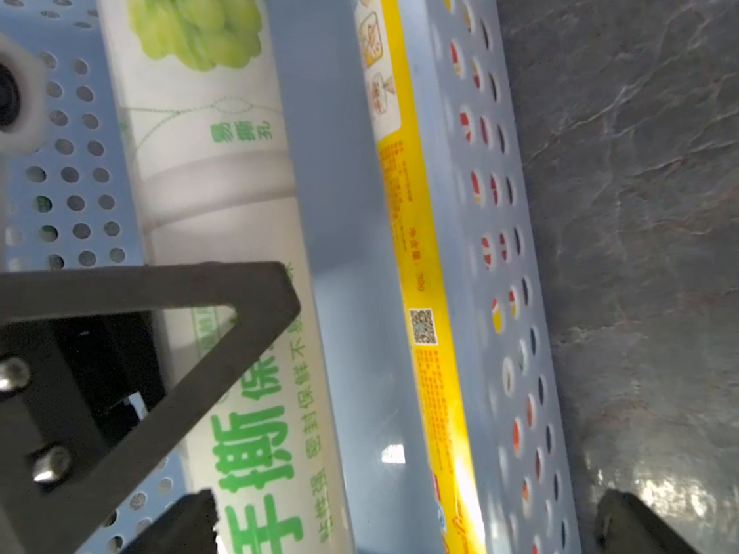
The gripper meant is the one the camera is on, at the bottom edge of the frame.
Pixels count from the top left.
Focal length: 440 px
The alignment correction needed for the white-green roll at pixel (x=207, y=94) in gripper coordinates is 5.3 centimeters to the left and 7.5 centimeters up.
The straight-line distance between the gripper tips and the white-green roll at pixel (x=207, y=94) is 11.2 centimeters.
